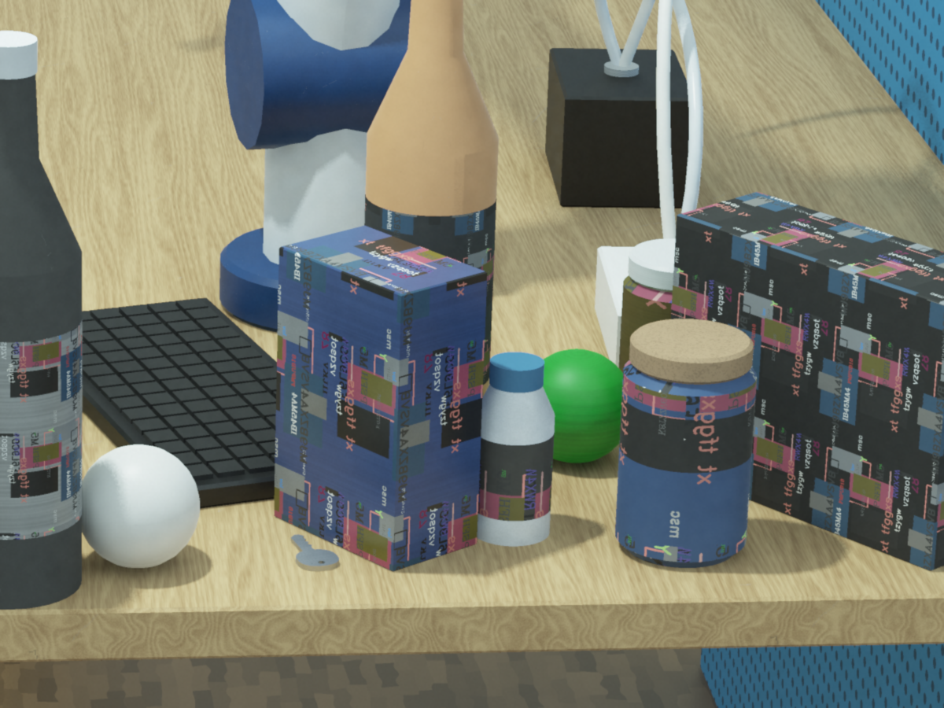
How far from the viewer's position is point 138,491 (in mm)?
2097

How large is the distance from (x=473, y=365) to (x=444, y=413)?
0.031m

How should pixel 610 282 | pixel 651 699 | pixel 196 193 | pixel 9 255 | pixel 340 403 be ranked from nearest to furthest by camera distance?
pixel 9 255, pixel 340 403, pixel 610 282, pixel 196 193, pixel 651 699

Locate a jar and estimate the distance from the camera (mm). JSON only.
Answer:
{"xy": [686, 443], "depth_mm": 2130}

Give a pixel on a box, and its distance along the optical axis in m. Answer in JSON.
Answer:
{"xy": [379, 396], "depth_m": 2.117}

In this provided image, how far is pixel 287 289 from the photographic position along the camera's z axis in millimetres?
2156

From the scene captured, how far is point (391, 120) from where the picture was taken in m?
2.244

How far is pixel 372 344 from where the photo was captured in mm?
2113

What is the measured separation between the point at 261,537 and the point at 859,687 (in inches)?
42.96

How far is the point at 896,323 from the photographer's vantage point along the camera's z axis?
2146 millimetres

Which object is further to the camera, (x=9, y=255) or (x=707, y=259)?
(x=707, y=259)

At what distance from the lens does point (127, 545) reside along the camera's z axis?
2103 millimetres

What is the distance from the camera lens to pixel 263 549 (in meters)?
2.165

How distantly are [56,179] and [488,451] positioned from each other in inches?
27.57

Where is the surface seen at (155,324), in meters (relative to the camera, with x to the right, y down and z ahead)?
(-0.197, -0.018, 2.453)

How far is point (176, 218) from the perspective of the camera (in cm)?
270.3

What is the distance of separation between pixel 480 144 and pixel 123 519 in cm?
31.8

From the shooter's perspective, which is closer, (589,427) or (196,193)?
(589,427)

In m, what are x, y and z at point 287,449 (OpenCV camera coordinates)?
(-0.102, 0.053, 2.187)
